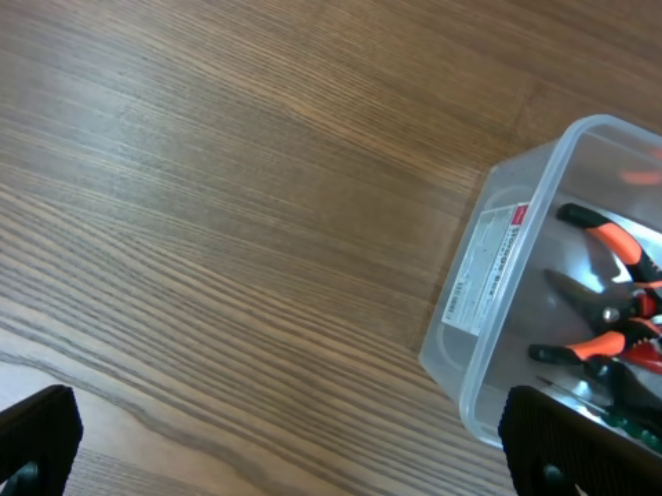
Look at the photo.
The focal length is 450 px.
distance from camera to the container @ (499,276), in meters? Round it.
0.24 m

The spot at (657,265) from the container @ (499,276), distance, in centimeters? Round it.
20 cm

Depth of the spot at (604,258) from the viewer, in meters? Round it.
0.36 m

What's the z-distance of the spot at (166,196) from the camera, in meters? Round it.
0.30 m

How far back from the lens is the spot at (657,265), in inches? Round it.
14 in

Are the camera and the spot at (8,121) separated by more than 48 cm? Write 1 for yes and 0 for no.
0

